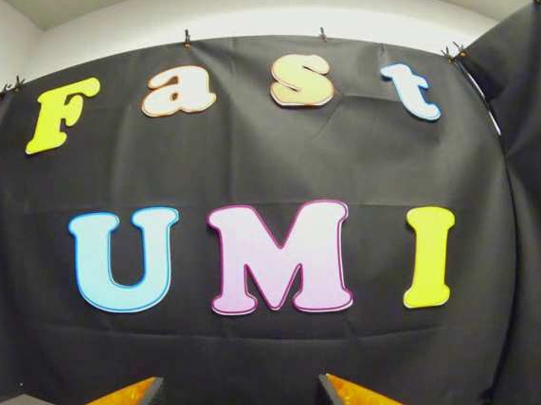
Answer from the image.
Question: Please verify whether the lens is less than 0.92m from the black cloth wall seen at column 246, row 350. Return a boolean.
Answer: True

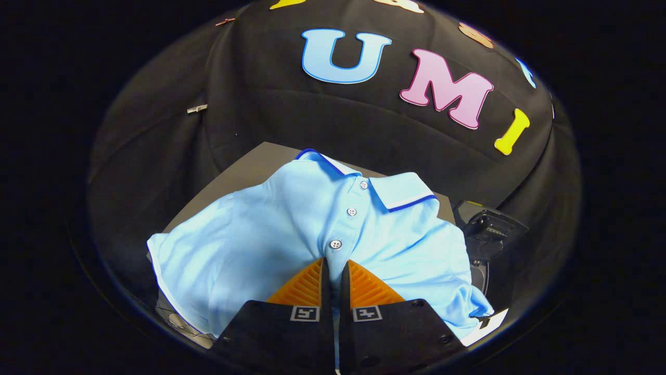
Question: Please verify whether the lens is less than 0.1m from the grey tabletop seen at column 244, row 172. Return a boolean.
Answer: False

